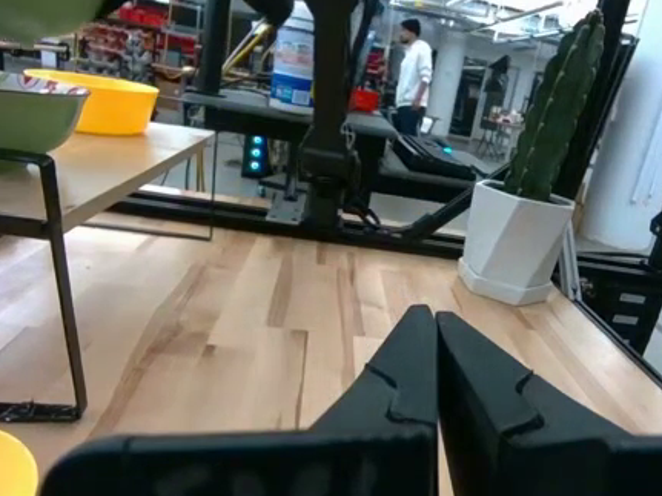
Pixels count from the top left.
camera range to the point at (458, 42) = 438.1 centimetres
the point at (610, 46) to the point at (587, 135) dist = 14.9 centimetres
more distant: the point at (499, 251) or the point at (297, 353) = the point at (499, 251)
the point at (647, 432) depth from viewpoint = 46.0 centimetres
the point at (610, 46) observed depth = 72.0 centimetres
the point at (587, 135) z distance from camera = 80.7 centimetres
